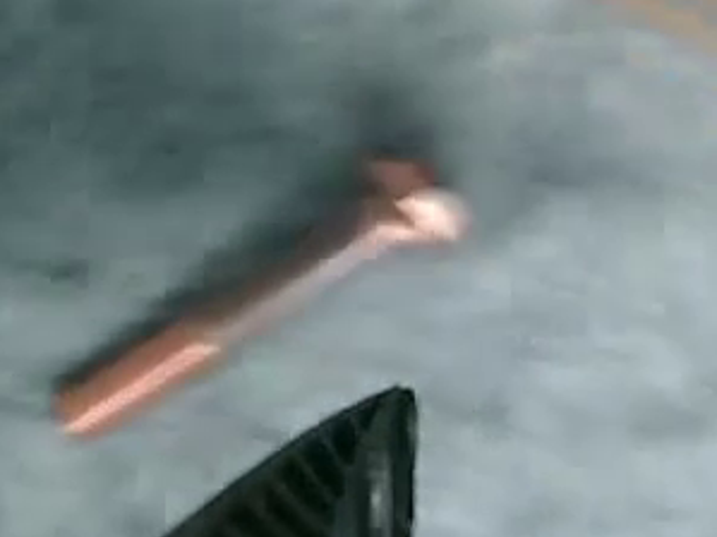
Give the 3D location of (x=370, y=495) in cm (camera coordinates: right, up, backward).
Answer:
(0.1, -2.3, -11.4)

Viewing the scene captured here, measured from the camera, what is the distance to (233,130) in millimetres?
180

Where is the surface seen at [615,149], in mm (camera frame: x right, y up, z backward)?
(42, 20, -176)

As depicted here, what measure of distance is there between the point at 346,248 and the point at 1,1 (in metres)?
0.069

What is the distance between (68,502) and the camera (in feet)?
0.613

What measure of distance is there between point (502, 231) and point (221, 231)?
46 mm

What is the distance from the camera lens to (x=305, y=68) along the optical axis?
17.9 centimetres

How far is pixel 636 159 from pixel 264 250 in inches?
2.50

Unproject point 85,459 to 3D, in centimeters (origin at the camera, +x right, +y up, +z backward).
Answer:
(-4.4, -3.1, -18.6)

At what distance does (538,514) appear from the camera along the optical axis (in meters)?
0.181

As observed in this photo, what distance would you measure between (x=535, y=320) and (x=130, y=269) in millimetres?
67

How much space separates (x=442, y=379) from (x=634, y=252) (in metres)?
0.038

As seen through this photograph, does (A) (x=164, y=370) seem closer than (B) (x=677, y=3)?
No

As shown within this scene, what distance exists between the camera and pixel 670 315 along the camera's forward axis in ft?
0.580

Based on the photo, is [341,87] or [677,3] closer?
[677,3]

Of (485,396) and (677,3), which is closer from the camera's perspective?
(677,3)

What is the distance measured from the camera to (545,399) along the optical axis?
0.589 feet

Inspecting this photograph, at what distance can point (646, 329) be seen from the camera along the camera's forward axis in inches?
6.98

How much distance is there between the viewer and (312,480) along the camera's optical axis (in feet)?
0.360

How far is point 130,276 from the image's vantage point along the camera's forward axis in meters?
0.183

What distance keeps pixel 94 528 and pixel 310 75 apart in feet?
0.270
